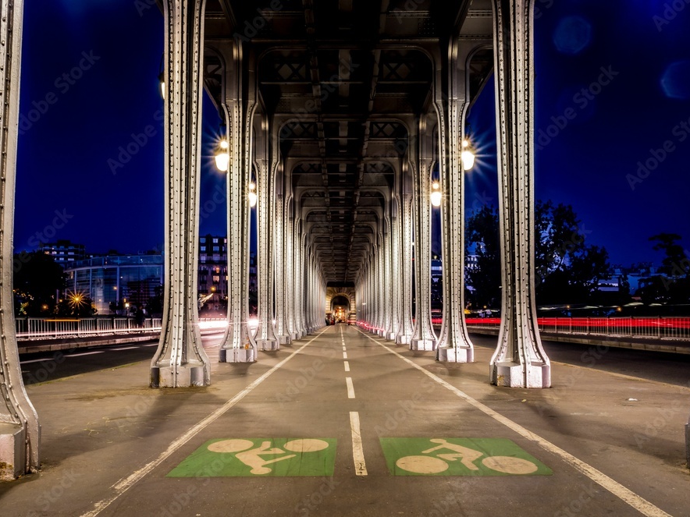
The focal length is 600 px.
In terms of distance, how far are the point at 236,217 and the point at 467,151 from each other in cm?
831

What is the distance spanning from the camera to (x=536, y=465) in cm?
596

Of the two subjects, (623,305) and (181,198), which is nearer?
(181,198)

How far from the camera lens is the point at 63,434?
781 cm

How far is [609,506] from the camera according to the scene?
4704mm

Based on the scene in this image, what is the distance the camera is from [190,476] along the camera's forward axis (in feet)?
18.7

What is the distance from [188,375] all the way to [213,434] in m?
5.34

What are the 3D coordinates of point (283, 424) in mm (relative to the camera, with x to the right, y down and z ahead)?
(-854, 2323, 8373)

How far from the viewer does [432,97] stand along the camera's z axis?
2563 cm

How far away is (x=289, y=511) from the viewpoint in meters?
4.66

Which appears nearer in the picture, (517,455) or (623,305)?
(517,455)

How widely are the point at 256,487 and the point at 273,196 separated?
28.2 metres

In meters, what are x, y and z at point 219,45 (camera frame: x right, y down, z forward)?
(-4.70, -8.00, 22.55)

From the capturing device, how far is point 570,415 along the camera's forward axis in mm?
8996

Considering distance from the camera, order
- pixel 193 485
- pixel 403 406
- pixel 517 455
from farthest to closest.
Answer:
pixel 403 406 → pixel 517 455 → pixel 193 485

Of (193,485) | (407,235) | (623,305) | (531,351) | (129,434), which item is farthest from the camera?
(623,305)

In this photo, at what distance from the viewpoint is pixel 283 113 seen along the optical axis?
3073 centimetres

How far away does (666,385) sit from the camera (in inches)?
510

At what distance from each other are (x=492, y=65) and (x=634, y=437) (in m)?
20.7

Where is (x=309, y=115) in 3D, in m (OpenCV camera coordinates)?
(-1.80, -7.29, 30.38)

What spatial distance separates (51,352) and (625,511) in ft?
89.7

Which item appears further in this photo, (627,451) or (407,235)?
(407,235)

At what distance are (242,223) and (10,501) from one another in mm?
16825
